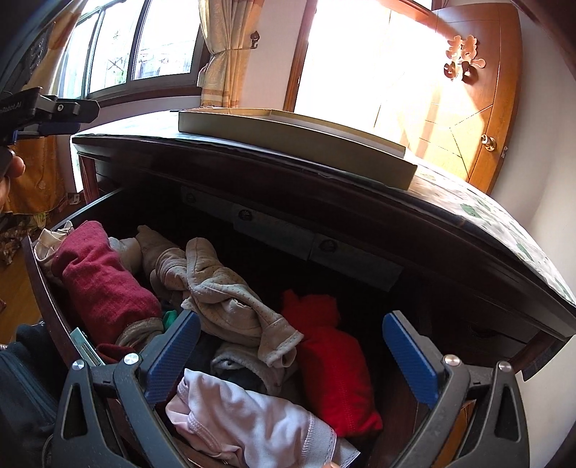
Input: Compared with point x=293, y=95, is point x=273, y=122 farther from the camera?
Output: No.
Input: Depth ordering question: point x=184, y=101 in front of point x=246, y=123 relative to the camera?
Output: No.
Input: Which is nearer in depth, point x=306, y=184 or point x=443, y=103?
Output: point x=306, y=184
